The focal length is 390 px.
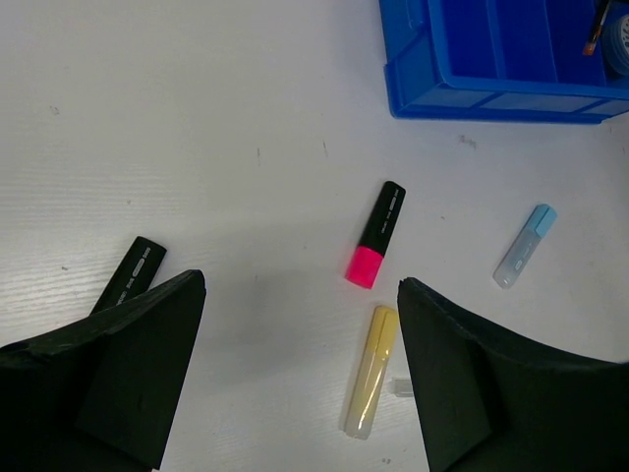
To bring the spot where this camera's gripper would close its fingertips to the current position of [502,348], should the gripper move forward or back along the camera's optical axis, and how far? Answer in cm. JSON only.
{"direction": "back", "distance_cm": 7.2}

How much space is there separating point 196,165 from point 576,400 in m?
0.31

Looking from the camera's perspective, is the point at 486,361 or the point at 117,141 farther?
the point at 117,141

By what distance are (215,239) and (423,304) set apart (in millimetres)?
230

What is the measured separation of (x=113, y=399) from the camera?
3.34 inches

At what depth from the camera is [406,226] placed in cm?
38.6

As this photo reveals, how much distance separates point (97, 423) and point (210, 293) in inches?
9.21

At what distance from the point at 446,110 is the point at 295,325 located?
10.33 inches

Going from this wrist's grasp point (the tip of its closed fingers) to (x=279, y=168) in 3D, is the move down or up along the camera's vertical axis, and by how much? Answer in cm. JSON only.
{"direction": "up", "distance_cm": 7.9}

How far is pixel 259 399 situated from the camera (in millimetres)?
317

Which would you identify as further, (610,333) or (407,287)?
(610,333)

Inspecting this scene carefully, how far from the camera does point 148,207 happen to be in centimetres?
29.8

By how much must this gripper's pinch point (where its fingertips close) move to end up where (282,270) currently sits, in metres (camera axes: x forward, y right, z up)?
(0.184, -0.022, -0.010)

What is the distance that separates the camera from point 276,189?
33.8 cm

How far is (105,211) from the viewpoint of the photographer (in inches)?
11.26

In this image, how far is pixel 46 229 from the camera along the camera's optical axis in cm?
27.1

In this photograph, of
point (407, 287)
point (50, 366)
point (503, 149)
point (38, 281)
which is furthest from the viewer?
point (503, 149)

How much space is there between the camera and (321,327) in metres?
0.34

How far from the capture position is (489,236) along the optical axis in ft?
1.40

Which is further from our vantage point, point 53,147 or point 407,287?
point 53,147

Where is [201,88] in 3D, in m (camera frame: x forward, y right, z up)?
(0.321, -0.094, 0.127)

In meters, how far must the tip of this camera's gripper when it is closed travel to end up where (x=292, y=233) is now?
0.19

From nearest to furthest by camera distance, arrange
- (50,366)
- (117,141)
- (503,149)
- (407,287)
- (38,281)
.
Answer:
(50,366) → (407,287) → (38,281) → (117,141) → (503,149)

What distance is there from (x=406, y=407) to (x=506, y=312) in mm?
160

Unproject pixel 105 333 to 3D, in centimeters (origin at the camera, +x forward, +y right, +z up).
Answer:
(8.5, -4.6, -2.1)

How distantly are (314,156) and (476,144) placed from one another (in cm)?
20.0

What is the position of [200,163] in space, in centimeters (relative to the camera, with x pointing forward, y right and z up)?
(31.5, -9.4, 6.2)
